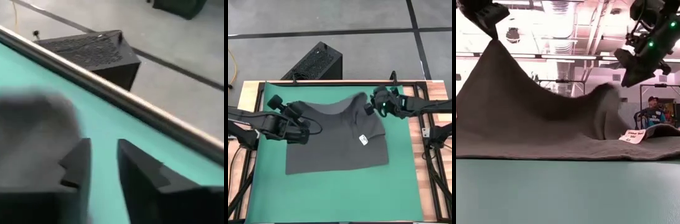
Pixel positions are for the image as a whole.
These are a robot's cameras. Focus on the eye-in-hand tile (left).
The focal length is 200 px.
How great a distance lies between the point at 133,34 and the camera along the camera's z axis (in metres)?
2.299

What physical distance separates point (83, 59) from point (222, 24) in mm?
2428

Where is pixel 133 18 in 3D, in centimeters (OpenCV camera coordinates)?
(26.3, -114.9, 252.6)

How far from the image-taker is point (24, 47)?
1.371ft

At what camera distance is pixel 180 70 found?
198.0 cm

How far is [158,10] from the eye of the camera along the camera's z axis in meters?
2.703

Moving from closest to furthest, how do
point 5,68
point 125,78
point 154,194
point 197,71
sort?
point 154,194, point 5,68, point 125,78, point 197,71

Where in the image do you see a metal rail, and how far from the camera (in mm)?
(132, 102), 360 mm

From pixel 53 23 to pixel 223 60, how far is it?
74.30 inches

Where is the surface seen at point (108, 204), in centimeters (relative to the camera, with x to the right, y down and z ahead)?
(-0.5, 12.3, 26.7)

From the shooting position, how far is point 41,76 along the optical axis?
397 millimetres

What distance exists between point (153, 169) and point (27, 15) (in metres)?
2.770

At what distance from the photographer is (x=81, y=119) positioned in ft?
1.141

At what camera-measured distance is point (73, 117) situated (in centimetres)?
34.7

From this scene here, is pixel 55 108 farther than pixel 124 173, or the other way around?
pixel 55 108

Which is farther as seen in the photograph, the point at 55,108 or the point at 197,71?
the point at 197,71

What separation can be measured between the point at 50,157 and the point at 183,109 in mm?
1515

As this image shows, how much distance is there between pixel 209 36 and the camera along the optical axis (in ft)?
7.973
